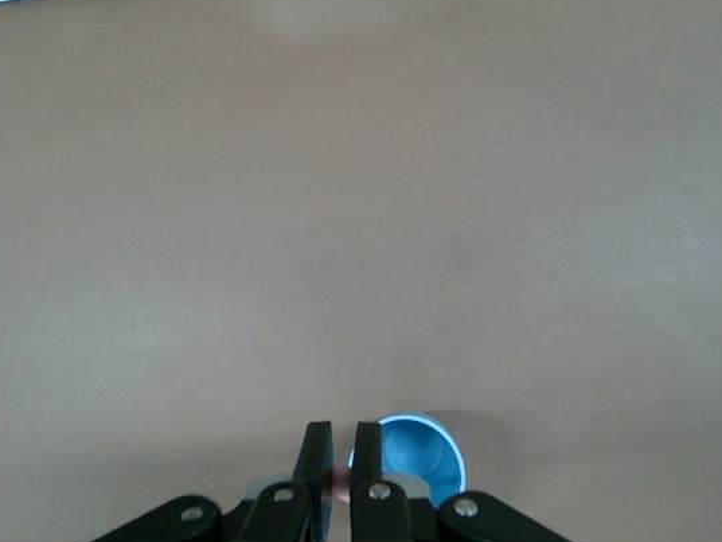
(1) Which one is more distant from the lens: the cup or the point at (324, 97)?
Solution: the point at (324, 97)
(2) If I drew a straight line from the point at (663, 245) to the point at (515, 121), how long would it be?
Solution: 7 in
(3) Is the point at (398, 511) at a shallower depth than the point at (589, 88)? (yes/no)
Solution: yes
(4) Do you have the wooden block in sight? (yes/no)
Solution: no
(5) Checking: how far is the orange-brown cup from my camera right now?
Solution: not in this picture
